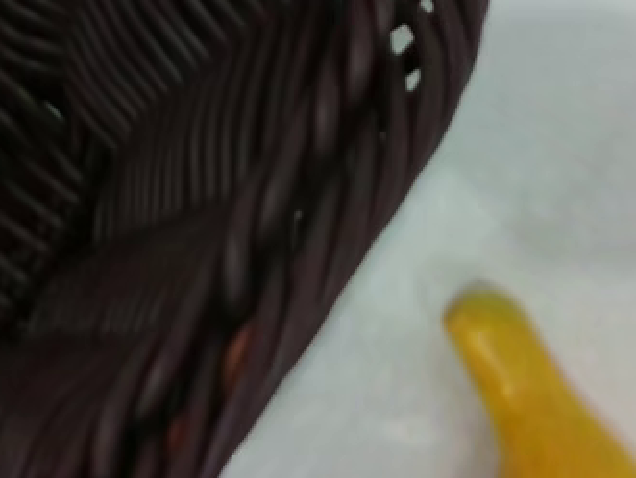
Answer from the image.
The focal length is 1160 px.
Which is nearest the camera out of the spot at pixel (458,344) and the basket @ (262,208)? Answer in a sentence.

The nearer one is the basket @ (262,208).

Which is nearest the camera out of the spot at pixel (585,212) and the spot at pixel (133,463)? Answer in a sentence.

The nearer one is the spot at pixel (133,463).

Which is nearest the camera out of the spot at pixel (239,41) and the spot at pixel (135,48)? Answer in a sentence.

The nearer one is the spot at pixel (239,41).

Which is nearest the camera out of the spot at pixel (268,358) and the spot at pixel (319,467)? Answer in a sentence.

The nearer one is the spot at pixel (268,358).

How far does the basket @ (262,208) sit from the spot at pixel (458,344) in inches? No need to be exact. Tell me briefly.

About 4 inches, straight-line.

